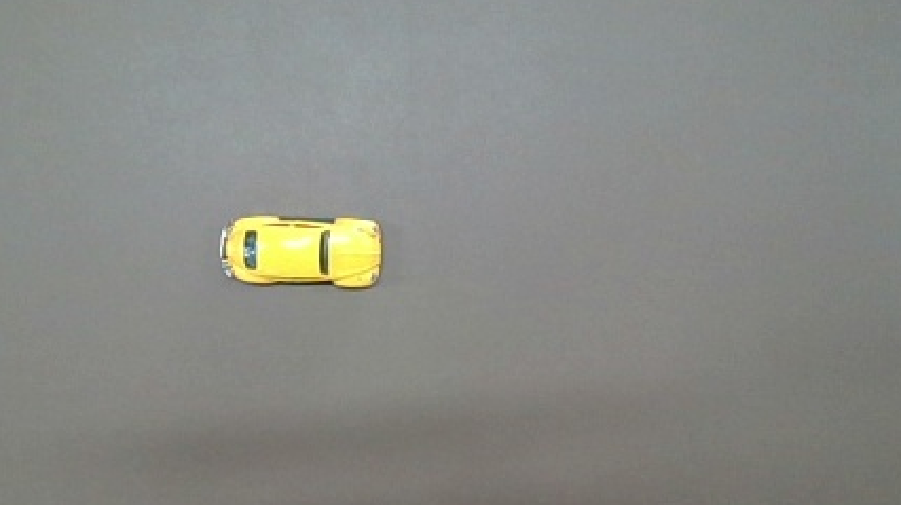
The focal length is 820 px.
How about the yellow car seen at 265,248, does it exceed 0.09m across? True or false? false
